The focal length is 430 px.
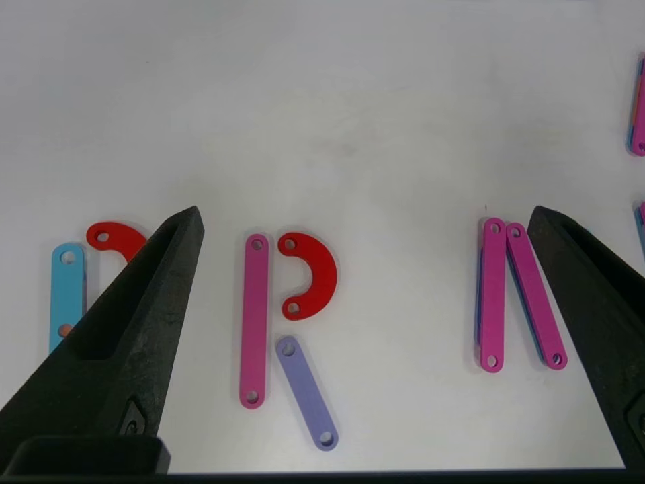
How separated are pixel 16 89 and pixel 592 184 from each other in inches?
20.14

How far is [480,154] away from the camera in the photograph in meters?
0.40

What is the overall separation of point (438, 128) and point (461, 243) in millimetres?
109

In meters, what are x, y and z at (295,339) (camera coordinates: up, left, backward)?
(-0.074, 0.020, -0.330)

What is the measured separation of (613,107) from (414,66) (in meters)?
0.22

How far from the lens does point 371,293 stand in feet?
1.16

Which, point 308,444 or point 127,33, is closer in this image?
point 308,444

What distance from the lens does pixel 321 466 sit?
12.53 inches

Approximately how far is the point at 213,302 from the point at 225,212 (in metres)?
0.07

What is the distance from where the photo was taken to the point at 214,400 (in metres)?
0.32

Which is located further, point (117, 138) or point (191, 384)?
point (117, 138)

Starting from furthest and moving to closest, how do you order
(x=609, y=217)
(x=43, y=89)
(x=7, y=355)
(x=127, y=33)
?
(x=609, y=217), (x=127, y=33), (x=43, y=89), (x=7, y=355)

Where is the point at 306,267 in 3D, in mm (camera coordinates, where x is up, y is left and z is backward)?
(-20, 13, -348)

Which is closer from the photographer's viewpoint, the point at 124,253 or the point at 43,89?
the point at 124,253

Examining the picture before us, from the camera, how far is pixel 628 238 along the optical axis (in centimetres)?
40.8

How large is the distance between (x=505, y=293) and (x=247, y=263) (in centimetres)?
22.2

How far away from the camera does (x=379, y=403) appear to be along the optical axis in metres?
0.34

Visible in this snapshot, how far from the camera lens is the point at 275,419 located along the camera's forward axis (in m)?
0.32

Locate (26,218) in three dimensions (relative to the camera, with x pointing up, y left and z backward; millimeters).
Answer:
(17, 216, -321)

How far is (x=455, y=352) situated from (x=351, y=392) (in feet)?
0.31

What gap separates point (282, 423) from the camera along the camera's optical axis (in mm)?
320

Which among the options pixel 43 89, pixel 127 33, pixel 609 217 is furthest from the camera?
pixel 609 217

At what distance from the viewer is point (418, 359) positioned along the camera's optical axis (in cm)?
34.8
